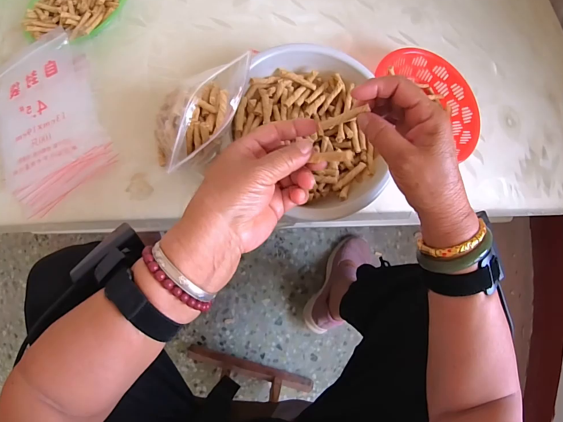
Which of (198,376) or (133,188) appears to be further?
(198,376)

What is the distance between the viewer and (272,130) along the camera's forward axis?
299 millimetres

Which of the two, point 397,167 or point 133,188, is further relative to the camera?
point 133,188

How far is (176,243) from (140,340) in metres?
0.08

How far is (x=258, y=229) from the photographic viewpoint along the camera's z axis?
0.920ft

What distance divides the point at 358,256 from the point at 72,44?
719 mm

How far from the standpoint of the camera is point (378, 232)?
0.92 meters

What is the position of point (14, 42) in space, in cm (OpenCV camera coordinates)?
(-39.7, -26.7, 37.6)

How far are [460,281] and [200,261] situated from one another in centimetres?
21.1

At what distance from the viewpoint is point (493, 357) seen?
10.10 inches

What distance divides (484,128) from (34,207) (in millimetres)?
646

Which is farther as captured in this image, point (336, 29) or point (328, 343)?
point (328, 343)

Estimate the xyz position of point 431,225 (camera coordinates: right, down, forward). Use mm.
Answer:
(122, 11, 269)

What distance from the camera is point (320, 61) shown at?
395 millimetres

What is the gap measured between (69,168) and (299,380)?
697 millimetres

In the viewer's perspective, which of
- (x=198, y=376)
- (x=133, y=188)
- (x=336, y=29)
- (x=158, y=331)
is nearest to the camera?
(x=158, y=331)

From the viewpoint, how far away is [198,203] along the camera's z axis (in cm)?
25.2

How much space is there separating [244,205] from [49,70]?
331mm

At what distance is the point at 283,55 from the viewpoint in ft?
1.27

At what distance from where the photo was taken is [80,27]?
356 millimetres

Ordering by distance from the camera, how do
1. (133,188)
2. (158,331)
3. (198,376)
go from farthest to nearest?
(198,376) > (133,188) > (158,331)

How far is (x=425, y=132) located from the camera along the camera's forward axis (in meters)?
0.25

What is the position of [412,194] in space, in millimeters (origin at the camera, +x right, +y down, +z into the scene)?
(102, -13, 261)
